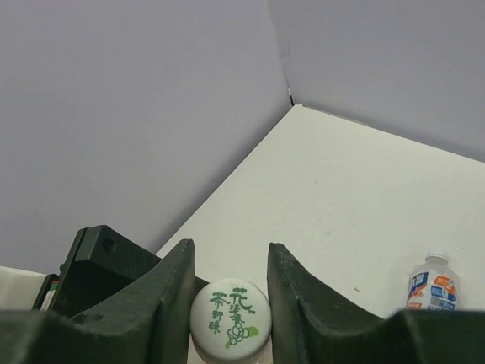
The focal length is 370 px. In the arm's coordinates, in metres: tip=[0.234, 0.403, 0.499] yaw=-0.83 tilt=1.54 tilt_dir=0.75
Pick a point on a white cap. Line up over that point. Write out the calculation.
White cap: at (229, 320)
Spot straight below the gripper: below the image
Offset right in the image ~ 0.001 m
Offset up in the image ~ -0.032 m, after correcting for the viewing angle (in raw pixels, the point is above the landing spot)
Image right, in the arm's axes = (cos(yaw), sin(yaw)) = (cos(-0.83), sin(-0.83)) = (0.675, -0.738)
Image up, in the arm's axes = (-sin(yaw), cos(yaw)) = (0.738, 0.675)
Move = offset right * image right + offset up * image up = 0.001 * (0.675, -0.738) + (-0.032) * (0.738, 0.675) = (-0.023, -0.022) m
Target = tip + move = (0.234, 0.403) + (-0.023, -0.022) = (0.211, 0.381) m
Length of the move = sqrt((-0.023)**2 + (-0.022)**2) = 0.032 m
Lined up before the move (within 0.02 m)? 0.032 >= 0.02, so no
